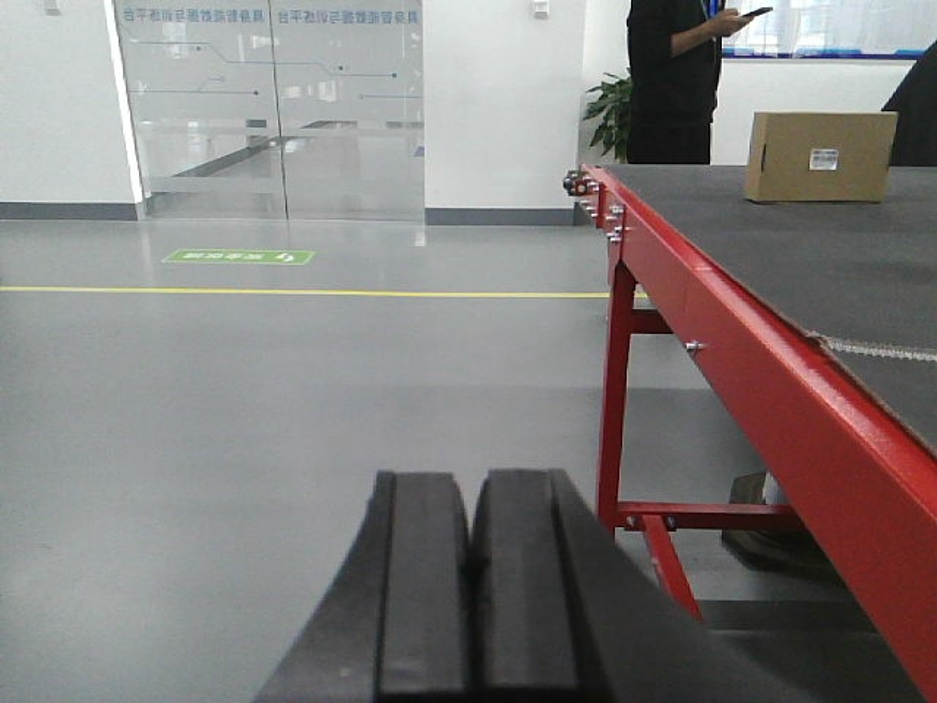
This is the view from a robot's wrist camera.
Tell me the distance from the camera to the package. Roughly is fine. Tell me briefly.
The camera depth at the package is 4 ft.
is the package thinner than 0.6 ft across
Yes.
